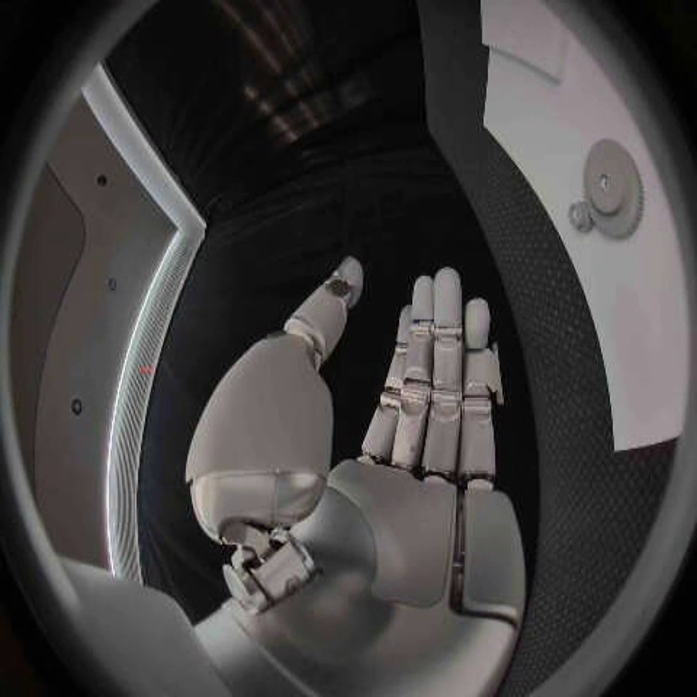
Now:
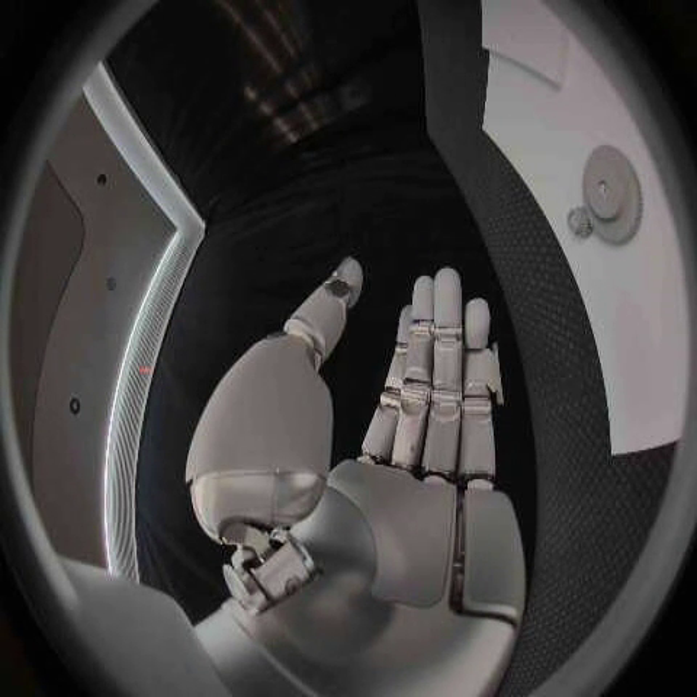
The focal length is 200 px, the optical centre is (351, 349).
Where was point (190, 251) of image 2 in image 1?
[191, 252]
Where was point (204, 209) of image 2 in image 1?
[204, 209]
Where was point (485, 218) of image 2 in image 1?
[486, 215]
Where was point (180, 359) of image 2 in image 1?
[181, 359]
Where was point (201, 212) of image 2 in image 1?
[201, 212]
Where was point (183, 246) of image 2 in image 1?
[184, 246]
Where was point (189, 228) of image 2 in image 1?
[189, 228]
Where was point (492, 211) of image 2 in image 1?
[493, 207]
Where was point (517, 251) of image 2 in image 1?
[519, 248]
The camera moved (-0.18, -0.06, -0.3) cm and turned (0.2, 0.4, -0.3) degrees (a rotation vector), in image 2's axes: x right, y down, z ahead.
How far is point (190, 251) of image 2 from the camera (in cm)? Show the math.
In image 1: (191, 252)
Lens distortion: too large to triangulate
Estimated depth ≈ 124.3 cm
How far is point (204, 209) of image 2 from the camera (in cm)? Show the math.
In image 1: (204, 209)
Lens distortion: too large to triangulate
Estimated depth ≈ 131.7 cm
